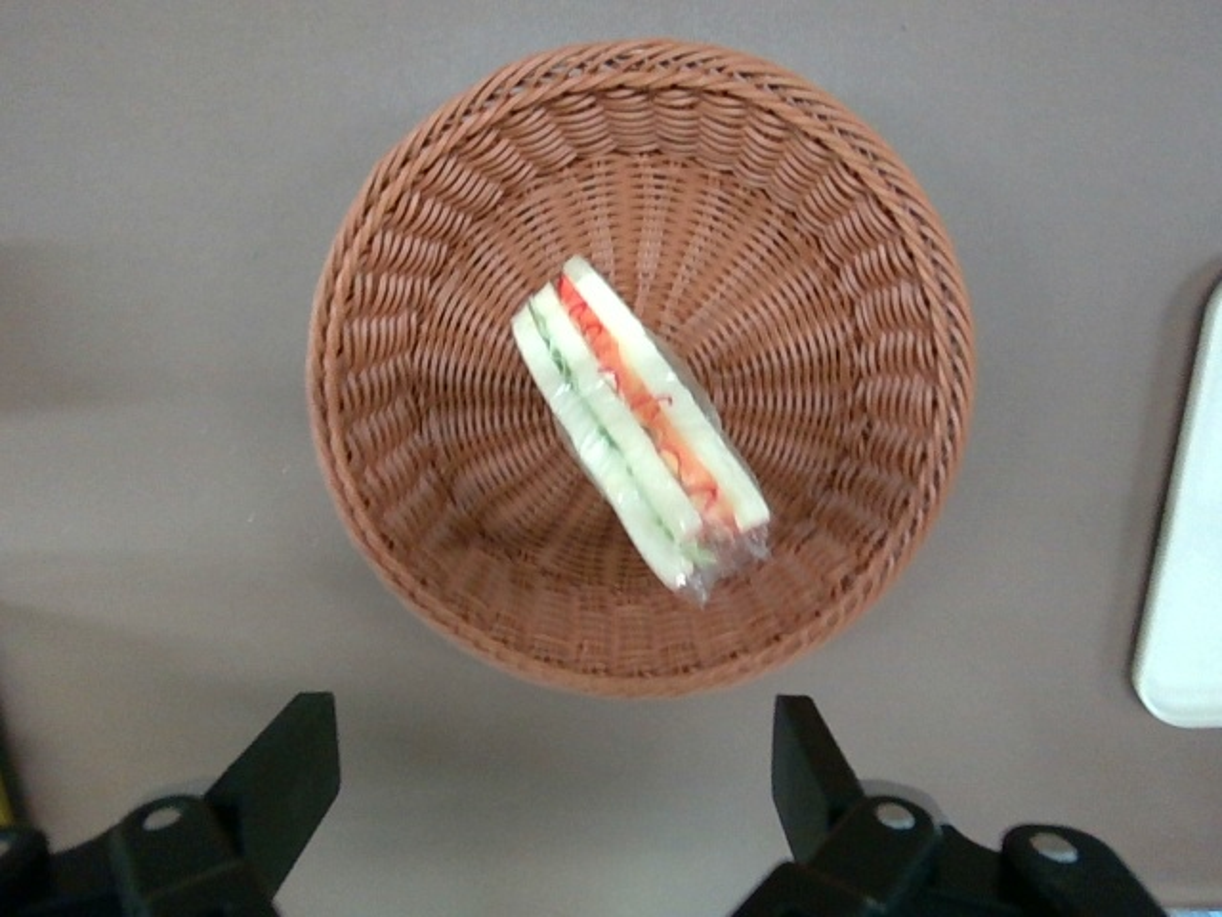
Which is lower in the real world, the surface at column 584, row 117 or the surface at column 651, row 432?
the surface at column 584, row 117
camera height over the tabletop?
375 millimeters
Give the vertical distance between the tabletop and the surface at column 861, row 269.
30 millimeters
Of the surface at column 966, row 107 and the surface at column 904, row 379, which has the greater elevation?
the surface at column 904, row 379
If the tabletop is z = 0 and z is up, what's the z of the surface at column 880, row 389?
27 millimeters
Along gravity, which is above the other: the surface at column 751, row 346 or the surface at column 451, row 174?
the surface at column 451, row 174
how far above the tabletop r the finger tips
235 millimeters
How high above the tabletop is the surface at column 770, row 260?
16 millimeters
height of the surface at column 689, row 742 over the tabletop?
0 millimeters
